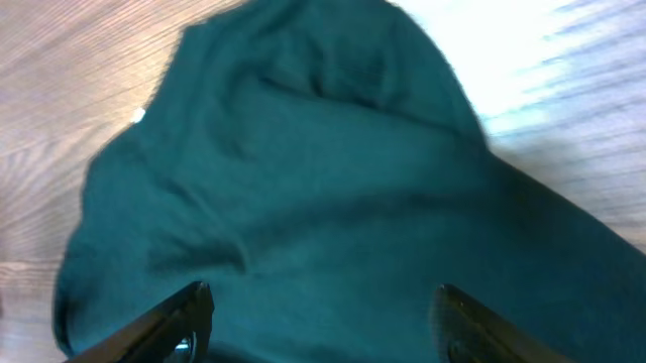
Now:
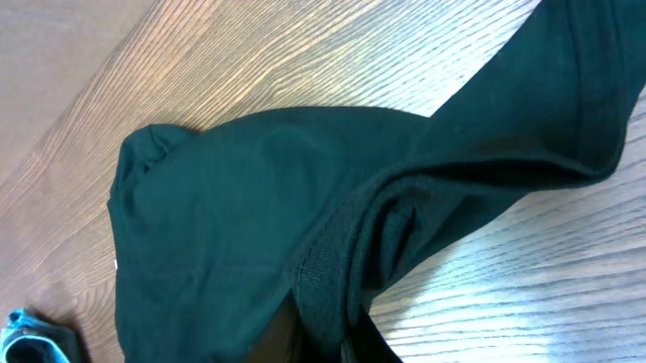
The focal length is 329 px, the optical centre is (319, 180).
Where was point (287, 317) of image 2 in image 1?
on the gripper
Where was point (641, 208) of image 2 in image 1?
out of view
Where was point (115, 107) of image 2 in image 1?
out of view
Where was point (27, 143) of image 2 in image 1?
out of view
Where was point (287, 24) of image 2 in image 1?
out of view
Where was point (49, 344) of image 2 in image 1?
out of view
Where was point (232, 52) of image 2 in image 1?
out of view
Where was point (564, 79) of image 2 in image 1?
out of view
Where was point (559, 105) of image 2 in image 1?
out of view
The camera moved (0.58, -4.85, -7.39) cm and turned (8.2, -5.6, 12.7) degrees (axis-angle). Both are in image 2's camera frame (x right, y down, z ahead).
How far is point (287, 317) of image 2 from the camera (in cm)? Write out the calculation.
In image 1: it moves with the camera, so can't triangulate
Depth ≈ 7.0 cm
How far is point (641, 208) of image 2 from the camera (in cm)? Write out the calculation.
In image 1: out of view, so can't triangulate
Depth ≈ 18.3 cm
